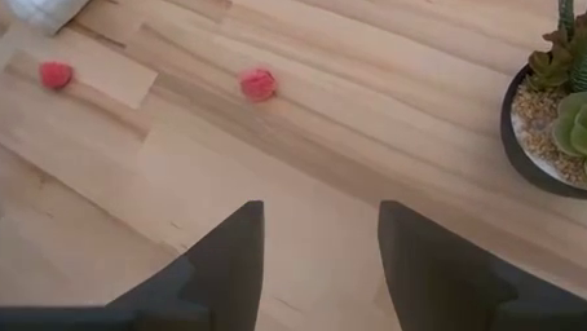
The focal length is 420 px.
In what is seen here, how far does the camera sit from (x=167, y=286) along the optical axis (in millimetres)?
63

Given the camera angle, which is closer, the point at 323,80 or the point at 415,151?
the point at 415,151

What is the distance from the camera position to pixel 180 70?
1.299 feet

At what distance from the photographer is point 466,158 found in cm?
32.5

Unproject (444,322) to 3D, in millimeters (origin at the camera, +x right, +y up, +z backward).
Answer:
(26, -27, -74)

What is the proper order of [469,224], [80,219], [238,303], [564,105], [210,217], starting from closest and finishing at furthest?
1. [238,303]
2. [564,105]
3. [469,224]
4. [210,217]
5. [80,219]

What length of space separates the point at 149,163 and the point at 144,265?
0.293ft

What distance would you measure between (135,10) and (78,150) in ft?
0.508

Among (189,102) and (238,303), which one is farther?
(189,102)

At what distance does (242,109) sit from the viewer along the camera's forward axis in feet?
1.225

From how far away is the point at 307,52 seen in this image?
374mm

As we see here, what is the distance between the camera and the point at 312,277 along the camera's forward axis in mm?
327

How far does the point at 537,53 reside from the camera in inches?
10.16

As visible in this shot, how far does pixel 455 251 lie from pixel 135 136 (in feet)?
1.187

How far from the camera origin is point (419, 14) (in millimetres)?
360

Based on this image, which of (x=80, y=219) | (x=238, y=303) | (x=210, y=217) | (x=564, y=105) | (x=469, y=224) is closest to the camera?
(x=238, y=303)

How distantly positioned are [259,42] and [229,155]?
0.112 metres

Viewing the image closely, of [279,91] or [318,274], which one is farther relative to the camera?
[279,91]

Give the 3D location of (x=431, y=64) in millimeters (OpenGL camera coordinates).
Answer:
(116, 86, -348)

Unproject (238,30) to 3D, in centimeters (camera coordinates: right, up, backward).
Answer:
(-5.3, 13.0, -39.4)

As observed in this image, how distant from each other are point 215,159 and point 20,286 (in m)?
0.211

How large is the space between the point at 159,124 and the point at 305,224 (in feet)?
0.544

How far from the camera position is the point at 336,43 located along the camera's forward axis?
370 millimetres
